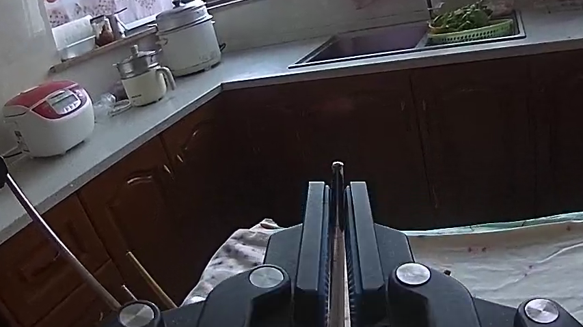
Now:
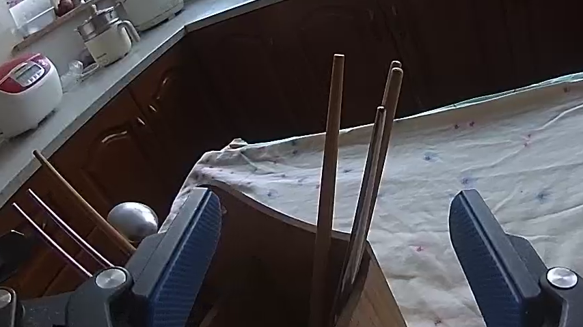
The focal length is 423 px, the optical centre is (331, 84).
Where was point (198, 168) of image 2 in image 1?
[231, 243]
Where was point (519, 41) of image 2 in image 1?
[537, 149]
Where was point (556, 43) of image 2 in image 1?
[571, 154]
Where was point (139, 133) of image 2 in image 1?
[163, 180]
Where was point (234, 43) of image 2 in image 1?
[267, 109]
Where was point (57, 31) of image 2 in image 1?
[95, 59]
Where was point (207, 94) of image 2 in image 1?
[232, 152]
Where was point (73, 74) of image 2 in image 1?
[105, 107]
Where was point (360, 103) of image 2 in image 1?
[378, 185]
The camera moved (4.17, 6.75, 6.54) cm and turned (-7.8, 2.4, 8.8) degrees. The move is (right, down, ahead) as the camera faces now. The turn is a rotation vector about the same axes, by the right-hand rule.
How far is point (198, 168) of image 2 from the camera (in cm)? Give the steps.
Match in image 1: (231, 243)
Lens distortion: too large to triangulate
Depth: about 59.1 cm
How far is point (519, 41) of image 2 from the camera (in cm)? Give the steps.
Match in image 1: (537, 149)
Lens distortion: too large to triangulate
Depth: about 115.9 cm
